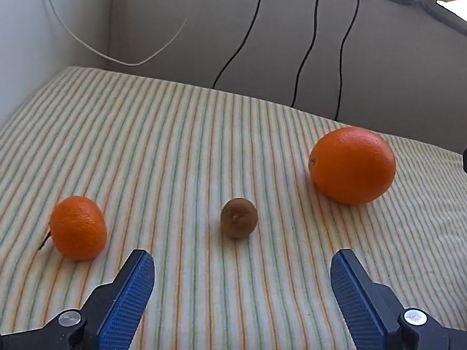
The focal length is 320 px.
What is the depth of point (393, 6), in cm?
41.2
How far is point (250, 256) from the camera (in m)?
0.203
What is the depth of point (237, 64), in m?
0.469
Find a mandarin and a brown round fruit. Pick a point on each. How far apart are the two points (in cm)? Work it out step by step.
Mandarin: at (77, 227), depth ≈ 15.3 cm
Brown round fruit: at (239, 218), depth ≈ 20.1 cm
Difference across the image ≈ 8.7 cm
Depth difference = 20.1 - 15.3 = 4.8 cm
Straight-line distance = sqrt(difference across the image^2 + depth difference^2) = sqrt(8.7^2 + 4.8^2) = 9.9 cm
